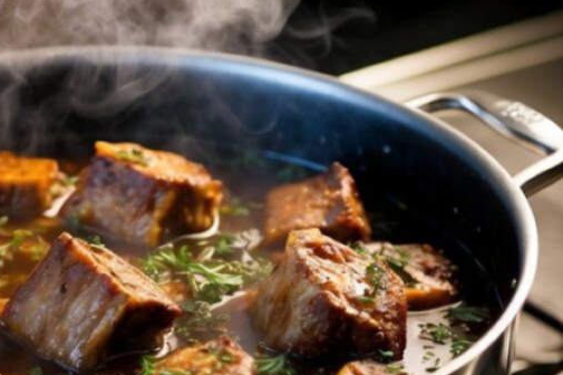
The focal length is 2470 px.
open gripper how much for the browned meat piece at [86, 306]?
(a) 4.3 inches
(b) 2.2 inches
Answer:
(b)
Give the depth of the browned meat piece at [86, 306] relative to the camera.
(a) 44.9 inches
(b) 94.5 inches
(c) 65.1 inches
(d) 30.9 inches
Answer:
(d)
